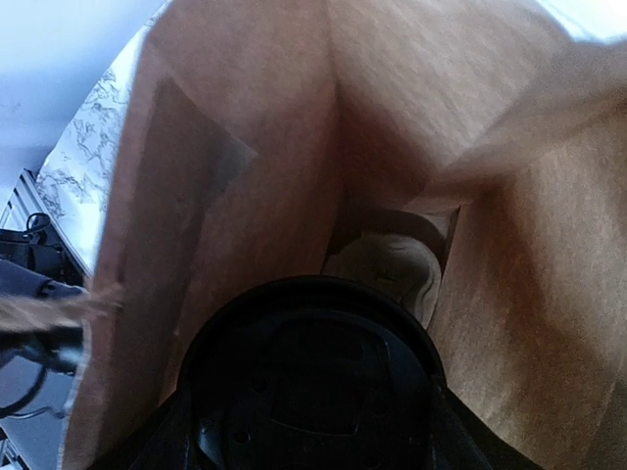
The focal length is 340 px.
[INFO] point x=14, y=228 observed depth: 45.6 cm
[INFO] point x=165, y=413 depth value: 7.1 cm
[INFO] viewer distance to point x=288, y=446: 7.4 cm
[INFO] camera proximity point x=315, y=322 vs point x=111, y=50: point x=315, y=322
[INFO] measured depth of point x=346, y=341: 8.8 cm
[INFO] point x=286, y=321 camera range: 9.1 cm
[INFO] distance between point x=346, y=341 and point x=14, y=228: 65.5 cm
